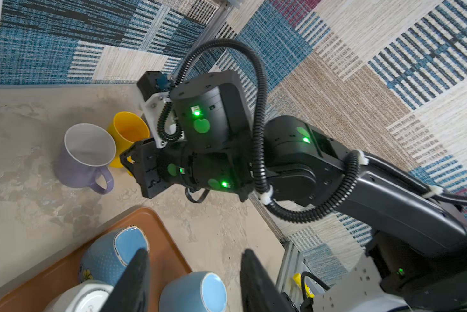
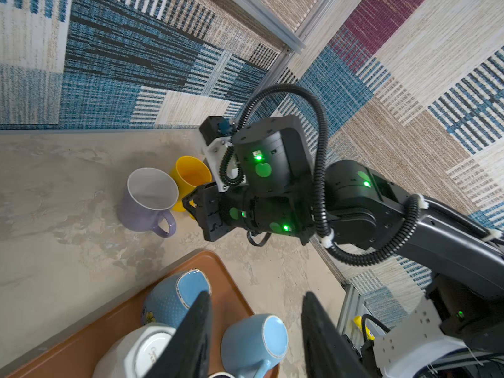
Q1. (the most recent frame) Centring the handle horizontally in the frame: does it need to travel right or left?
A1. right

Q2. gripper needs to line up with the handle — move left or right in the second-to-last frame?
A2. left

